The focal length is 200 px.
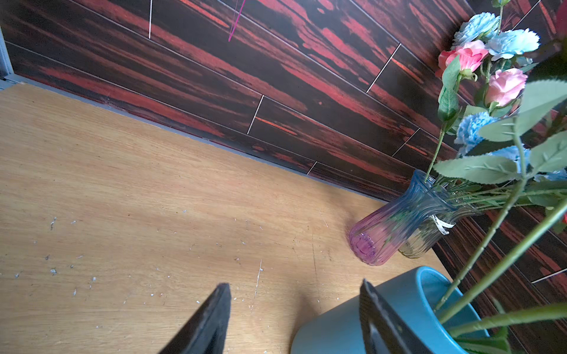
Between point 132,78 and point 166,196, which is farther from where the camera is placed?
point 132,78

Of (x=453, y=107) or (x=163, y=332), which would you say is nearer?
(x=163, y=332)

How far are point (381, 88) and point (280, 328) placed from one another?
513 mm

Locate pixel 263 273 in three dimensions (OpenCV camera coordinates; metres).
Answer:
(-0.045, 0.149, 0.333)

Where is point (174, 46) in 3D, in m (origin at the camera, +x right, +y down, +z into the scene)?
(-0.215, -0.231, 0.369)

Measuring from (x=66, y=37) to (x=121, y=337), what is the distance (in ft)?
1.49

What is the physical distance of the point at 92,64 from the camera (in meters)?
0.37

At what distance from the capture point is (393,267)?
515mm

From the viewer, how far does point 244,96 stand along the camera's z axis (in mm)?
444

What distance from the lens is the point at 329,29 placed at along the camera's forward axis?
38.5 centimetres

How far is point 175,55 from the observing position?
1.242ft

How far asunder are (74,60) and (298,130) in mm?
454

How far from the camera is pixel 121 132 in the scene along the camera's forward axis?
382 millimetres

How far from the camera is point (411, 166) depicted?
0.68m

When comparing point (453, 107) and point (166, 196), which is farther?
point (453, 107)

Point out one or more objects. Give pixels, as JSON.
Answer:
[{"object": "purple-blue glass vase", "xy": [395, 226]}]

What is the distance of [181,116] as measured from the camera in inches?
17.88

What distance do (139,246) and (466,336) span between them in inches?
14.67
